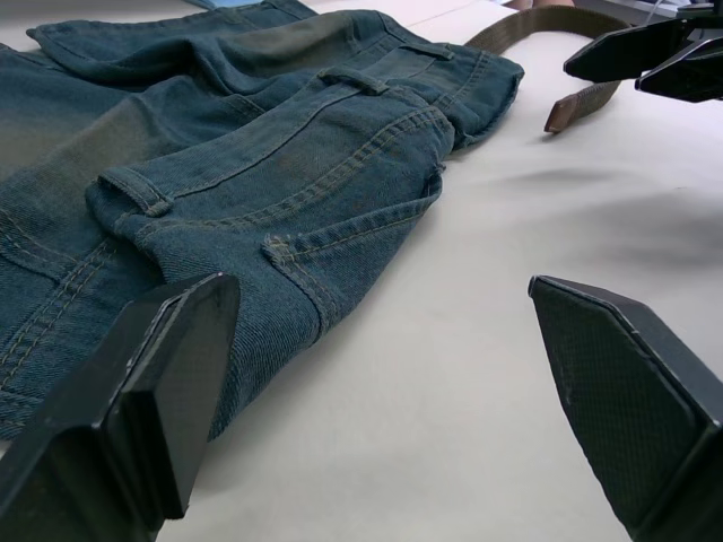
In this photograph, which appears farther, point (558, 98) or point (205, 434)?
point (558, 98)

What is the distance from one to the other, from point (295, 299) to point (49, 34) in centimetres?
33.0

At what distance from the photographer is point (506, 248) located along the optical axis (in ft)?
0.84

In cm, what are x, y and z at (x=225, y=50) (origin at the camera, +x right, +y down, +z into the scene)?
(-10.0, -16.4, 32.8)

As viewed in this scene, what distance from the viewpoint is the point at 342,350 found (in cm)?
20.1

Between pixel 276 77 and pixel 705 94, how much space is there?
28.1 centimetres

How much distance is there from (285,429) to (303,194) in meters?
0.11

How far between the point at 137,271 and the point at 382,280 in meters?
0.12

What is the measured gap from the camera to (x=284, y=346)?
0.528ft

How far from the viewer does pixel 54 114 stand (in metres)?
0.28

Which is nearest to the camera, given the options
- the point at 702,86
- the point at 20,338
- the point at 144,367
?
the point at 144,367

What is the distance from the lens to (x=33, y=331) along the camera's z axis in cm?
16.4

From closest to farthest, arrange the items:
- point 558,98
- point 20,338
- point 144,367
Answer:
point 144,367
point 20,338
point 558,98

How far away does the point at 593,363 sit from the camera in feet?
0.25

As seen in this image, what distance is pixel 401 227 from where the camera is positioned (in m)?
0.24

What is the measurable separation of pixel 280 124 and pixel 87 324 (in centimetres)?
15.1

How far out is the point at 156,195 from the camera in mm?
192

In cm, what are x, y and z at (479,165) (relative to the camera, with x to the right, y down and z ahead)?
(8.6, -7.6, 32.0)

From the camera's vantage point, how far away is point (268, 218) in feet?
0.68

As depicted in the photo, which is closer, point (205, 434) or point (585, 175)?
point (205, 434)

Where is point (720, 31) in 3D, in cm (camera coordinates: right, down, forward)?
(21.4, -14.2, 26.1)

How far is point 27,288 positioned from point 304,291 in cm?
11.0

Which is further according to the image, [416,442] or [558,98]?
[558,98]
